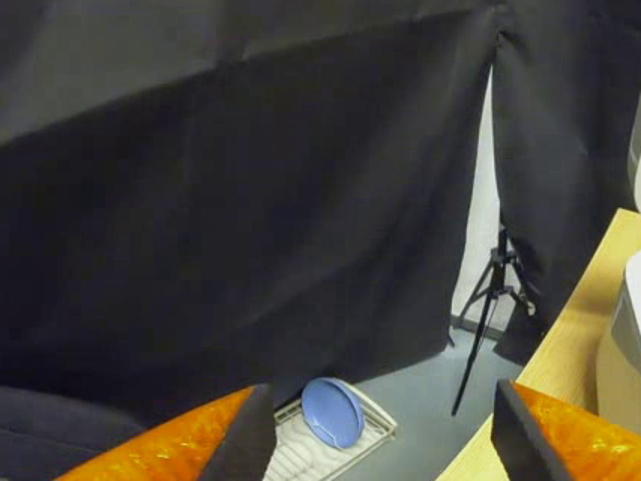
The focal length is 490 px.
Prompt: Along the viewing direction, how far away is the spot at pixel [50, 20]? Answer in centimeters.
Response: Roughly 28.8cm from the viewpoint.

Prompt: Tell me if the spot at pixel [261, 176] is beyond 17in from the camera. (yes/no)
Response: yes

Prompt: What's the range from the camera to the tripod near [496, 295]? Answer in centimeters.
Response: 130.3cm.

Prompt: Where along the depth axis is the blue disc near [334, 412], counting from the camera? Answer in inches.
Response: Depth: 48.6in.

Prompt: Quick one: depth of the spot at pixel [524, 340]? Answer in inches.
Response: That's 53.9in.

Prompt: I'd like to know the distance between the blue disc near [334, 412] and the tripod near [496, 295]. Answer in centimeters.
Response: It comes to 59.1cm.

